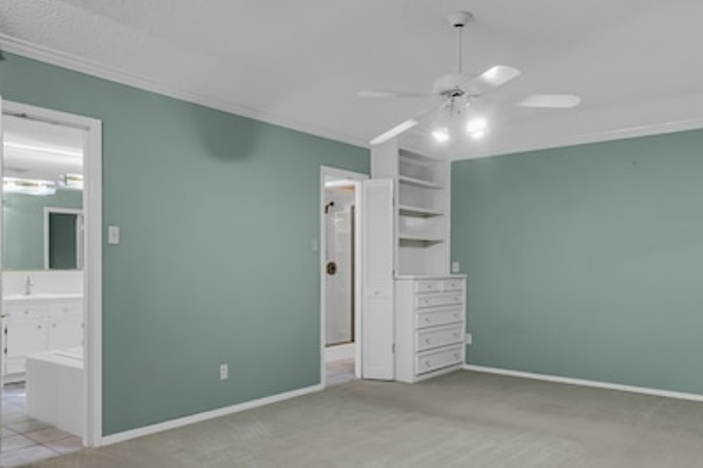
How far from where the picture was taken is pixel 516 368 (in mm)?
5893

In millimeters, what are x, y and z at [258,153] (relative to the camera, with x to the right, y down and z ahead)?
(-759, -651, 4701)

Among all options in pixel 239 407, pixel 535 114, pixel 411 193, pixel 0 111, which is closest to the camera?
pixel 0 111

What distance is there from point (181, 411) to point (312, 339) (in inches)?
57.3

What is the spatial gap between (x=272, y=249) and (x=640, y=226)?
3.34 meters

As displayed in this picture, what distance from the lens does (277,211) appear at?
484 cm

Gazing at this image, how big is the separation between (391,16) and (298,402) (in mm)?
3104

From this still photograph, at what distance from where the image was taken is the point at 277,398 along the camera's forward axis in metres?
4.75

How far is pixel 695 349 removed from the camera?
482cm

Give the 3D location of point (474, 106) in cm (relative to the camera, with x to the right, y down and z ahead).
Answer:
(86, -89, 402)

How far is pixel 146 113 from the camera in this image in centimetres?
394

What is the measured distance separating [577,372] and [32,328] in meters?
5.35

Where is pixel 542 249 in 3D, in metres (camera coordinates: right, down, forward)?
(1.96, 0.17, 5.79)

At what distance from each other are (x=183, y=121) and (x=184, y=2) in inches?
48.7

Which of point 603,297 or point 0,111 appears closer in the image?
point 0,111

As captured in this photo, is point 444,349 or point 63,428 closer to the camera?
point 63,428

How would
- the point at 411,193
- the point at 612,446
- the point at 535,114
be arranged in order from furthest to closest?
the point at 411,193 → the point at 535,114 → the point at 612,446

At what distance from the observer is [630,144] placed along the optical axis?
5288 mm

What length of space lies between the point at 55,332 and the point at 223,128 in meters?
2.96

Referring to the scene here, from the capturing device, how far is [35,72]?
3.40m

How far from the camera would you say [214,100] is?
14.2 feet

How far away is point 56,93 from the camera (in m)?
3.49

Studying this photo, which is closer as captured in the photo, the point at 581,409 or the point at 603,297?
the point at 581,409
